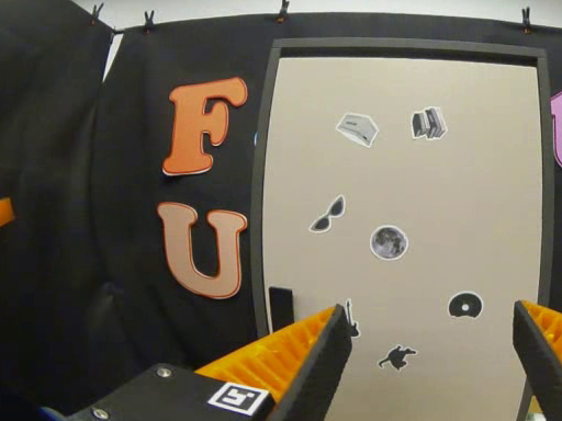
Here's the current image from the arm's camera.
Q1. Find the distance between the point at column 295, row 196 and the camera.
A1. 51.5 cm or so.

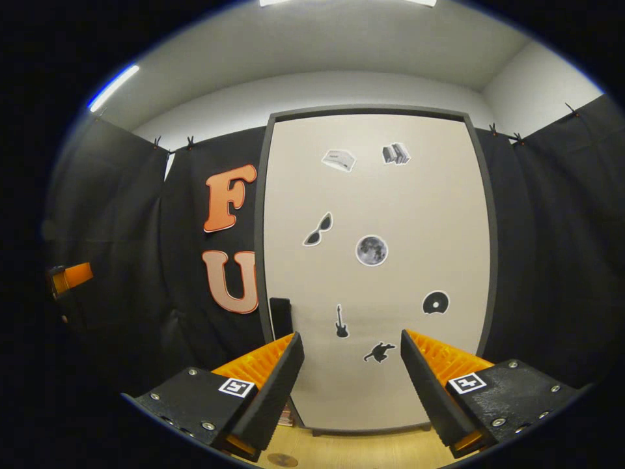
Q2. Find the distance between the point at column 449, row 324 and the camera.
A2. 27.8 cm or so.

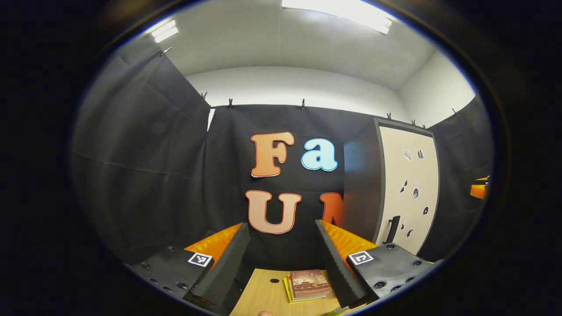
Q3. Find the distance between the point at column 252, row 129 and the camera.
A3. 99.0 cm or so.

